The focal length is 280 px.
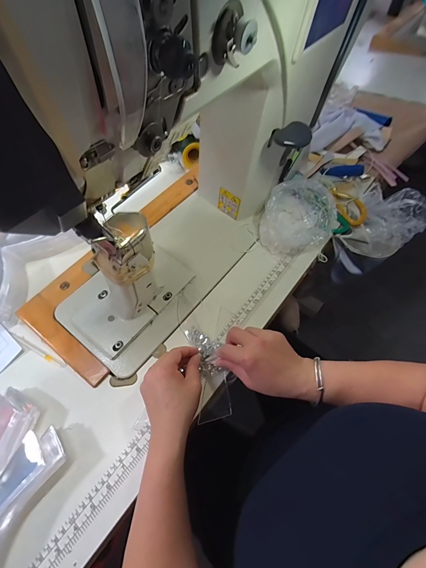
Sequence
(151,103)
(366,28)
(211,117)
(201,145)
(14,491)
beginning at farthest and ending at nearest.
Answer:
1. (366,28)
2. (201,145)
3. (211,117)
4. (14,491)
5. (151,103)

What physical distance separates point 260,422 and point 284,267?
32.5 cm

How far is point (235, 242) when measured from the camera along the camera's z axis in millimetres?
559

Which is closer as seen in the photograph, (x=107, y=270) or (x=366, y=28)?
(x=107, y=270)

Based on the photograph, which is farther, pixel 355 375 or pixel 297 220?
pixel 297 220

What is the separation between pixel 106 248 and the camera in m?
0.328

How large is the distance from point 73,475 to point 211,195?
1.685ft

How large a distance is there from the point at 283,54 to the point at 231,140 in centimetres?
16.1

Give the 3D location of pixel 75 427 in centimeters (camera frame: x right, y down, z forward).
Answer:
(-19.4, 20.2, 39.2)

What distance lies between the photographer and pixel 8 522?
1.072ft

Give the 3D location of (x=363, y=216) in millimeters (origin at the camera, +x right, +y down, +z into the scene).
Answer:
(306, -138, 565)

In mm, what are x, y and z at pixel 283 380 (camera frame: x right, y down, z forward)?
(90, 123, 354)

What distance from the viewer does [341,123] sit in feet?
2.193

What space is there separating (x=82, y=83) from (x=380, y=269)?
1473 mm

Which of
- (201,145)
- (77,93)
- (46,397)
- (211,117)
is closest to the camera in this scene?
(77,93)

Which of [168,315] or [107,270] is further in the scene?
[168,315]

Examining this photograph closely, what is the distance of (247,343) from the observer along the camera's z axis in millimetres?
371

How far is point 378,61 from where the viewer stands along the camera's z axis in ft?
4.174

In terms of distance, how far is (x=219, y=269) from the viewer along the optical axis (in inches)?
20.65

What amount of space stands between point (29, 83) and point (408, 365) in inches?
18.70

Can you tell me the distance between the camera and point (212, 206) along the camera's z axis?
58.8 centimetres

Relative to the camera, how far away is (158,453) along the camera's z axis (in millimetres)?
319

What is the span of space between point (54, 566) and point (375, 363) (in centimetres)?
45.8
